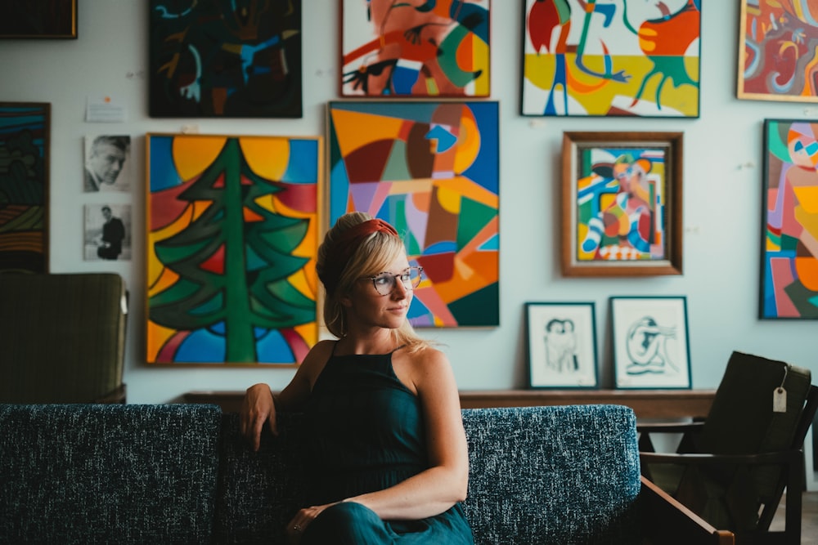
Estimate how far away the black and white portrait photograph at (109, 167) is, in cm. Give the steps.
Edge pixels: (107, 135), (107, 190)
Real span ≈ 26.2 cm
Span in pixels = 190 - 135 = 55 px
Focal length ≈ 650 px
Depth = focal length * real span / span in pixels = 650 * 26.2 / 55 = 309.6 cm
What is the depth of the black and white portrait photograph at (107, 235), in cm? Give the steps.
Edge pixels: (107, 203), (107, 260)
Real span ≈ 26.8 cm
Span in pixels = 260 - 203 = 57 px
Depth = focal length * real span / span in pixels = 650 * 26.8 / 57 = 305.6 cm
